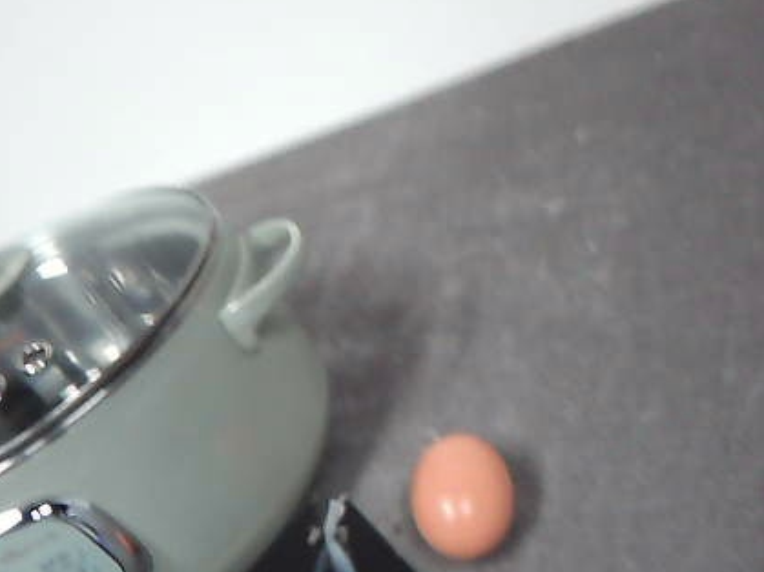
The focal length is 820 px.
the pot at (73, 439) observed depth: 31.7 cm
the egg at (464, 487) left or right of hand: right
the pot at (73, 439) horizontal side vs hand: left
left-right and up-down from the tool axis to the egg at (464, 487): 5.6 cm to the right, 9.7 cm down
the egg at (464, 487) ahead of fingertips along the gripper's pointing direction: 18.1 cm
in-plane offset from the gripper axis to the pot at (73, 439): 9.8 cm to the left, 6.9 cm down
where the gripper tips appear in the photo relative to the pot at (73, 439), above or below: below
